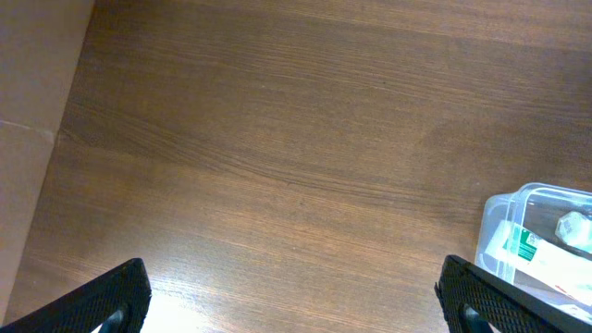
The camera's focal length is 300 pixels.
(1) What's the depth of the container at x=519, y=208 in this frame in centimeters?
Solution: 33.2 cm
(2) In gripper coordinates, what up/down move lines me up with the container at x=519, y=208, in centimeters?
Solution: 11.5 cm down
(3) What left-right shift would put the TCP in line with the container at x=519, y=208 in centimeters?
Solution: 24.8 cm right
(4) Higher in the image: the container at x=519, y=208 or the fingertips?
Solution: the container at x=519, y=208
